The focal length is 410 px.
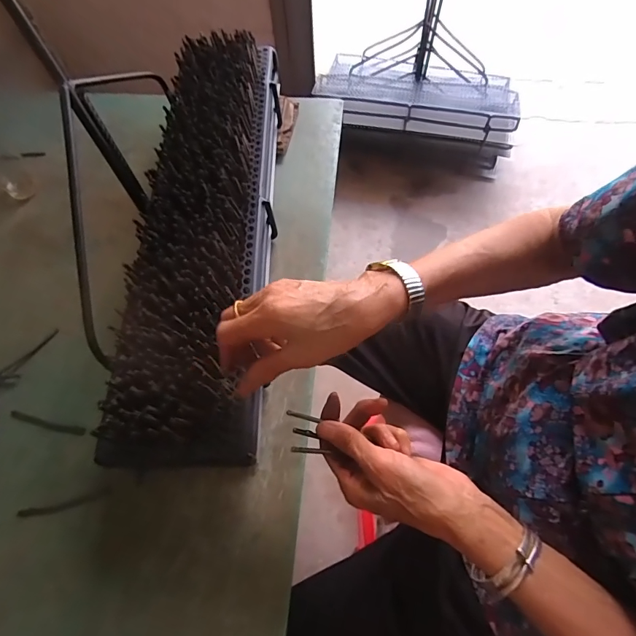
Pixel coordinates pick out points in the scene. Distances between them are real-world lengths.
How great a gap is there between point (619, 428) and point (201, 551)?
0.38 metres

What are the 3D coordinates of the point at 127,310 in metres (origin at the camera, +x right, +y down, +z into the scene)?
(-0.189, -0.008, 0.404)

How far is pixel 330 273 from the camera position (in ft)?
4.25

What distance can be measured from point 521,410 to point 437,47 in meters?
1.42

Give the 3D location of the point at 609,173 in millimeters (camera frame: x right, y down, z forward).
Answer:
(1182, -584, 1648)

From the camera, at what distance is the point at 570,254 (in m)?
0.35

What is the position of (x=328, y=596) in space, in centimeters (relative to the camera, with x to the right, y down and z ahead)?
(1.2, 32.4, 47.2)

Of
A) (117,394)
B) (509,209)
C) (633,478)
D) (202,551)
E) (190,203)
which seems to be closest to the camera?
(633,478)

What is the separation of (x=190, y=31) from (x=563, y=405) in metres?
1.84

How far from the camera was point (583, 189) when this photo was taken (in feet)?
5.29

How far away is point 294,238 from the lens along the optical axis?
1.919 feet

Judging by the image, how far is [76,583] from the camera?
1.319 ft

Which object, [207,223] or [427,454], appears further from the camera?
[427,454]

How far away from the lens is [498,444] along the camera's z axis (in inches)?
16.06

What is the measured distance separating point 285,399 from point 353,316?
8.66 inches

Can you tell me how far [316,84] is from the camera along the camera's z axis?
4.756 ft

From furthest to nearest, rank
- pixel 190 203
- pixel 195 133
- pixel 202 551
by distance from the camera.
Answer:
pixel 195 133 > pixel 190 203 > pixel 202 551

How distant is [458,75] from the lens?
1.53 metres

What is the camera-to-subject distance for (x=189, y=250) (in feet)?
1.40

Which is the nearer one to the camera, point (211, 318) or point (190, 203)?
point (211, 318)

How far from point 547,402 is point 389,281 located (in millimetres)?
193

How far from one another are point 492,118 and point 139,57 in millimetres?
1363

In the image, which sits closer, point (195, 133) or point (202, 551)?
point (202, 551)
